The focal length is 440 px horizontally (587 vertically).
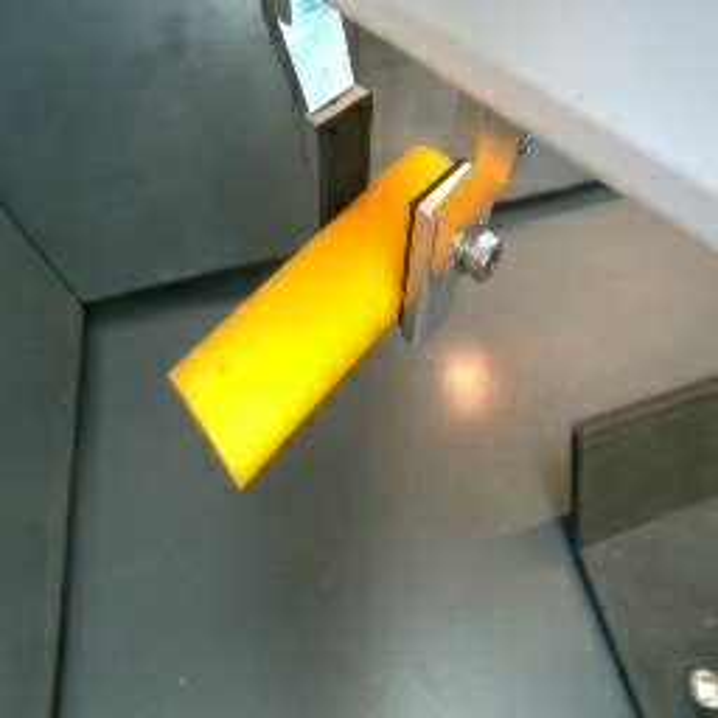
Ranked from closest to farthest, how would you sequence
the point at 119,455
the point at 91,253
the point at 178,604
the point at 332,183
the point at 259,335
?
the point at 259,335 < the point at 332,183 < the point at 178,604 < the point at 119,455 < the point at 91,253

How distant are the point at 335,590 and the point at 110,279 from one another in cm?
16.3

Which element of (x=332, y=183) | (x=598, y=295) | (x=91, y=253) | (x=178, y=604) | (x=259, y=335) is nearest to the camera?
(x=259, y=335)

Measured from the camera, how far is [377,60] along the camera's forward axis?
0.235 meters

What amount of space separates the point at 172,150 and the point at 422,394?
0.514 ft

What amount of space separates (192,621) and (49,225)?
0.531 ft

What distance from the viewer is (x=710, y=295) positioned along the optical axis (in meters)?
0.245

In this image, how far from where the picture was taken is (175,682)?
0.537ft

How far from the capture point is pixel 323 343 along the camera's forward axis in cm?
12.5

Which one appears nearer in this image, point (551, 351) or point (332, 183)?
point (332, 183)

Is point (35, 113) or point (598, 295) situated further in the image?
point (598, 295)

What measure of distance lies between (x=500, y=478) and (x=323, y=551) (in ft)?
0.273

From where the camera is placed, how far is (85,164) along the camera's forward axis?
216mm

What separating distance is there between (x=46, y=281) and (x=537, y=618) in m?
0.252

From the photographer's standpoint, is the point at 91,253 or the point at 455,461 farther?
the point at 91,253

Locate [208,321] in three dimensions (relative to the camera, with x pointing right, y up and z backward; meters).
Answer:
(-0.075, 0.016, -0.234)

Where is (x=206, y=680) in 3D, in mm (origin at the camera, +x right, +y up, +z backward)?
(-55, -90, -164)

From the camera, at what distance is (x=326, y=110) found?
13.3 cm

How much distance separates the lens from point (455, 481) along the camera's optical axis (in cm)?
19.9

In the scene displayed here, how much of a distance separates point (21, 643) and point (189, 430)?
0.274 ft

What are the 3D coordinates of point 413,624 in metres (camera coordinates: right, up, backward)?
(0.025, -0.078, -0.174)

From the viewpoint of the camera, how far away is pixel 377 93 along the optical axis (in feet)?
0.780

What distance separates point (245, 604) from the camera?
17.6 centimetres
